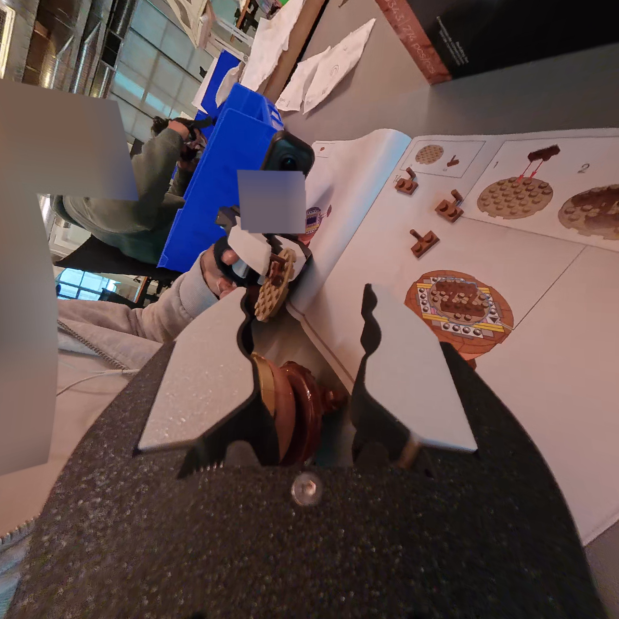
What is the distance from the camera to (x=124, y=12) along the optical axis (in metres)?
4.416

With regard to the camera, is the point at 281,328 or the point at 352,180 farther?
the point at 281,328

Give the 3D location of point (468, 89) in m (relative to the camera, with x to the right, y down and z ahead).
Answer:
(0.108, -0.150, 0.178)

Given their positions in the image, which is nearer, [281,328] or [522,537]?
[522,537]

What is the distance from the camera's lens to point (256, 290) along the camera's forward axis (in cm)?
24.1

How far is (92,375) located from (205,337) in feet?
0.693

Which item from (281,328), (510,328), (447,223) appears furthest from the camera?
(281,328)

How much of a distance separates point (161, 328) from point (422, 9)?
0.402 metres

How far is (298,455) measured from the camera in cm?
15.8

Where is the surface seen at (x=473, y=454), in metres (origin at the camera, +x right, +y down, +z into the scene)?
(0.037, 0.033, 0.059)

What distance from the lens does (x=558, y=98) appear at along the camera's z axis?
131 mm

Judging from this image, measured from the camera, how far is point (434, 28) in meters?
0.163

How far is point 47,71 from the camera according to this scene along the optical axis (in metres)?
3.894

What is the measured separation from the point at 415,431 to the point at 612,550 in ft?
0.265

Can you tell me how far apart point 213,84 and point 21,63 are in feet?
12.551

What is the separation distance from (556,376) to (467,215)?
93mm

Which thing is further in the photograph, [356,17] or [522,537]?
[356,17]

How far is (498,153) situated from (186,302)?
32.7 centimetres

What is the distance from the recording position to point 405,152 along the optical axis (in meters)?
0.206

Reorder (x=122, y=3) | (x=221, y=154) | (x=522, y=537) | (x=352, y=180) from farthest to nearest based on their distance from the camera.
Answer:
1. (x=122, y=3)
2. (x=221, y=154)
3. (x=352, y=180)
4. (x=522, y=537)

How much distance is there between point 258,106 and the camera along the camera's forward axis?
0.477 metres

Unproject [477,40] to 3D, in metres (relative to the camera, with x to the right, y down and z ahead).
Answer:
(0.099, -0.159, 0.154)

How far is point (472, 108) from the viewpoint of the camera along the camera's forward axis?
0.170 meters
